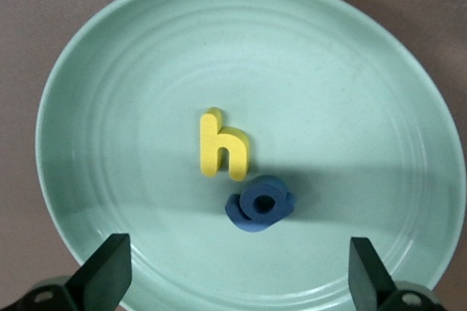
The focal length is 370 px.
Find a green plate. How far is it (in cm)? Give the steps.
Pixel: (343, 116)
Endpoints: (36, 155), (462, 155)
Size in the image = 462 - 36 = 426 px
True size ≈ 19.2 cm
Distance = focal length × true size / size in the image = 370 × 19.2 / 426 = 16.7 cm
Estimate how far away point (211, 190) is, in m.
0.20
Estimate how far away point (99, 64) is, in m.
0.17
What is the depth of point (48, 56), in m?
0.19
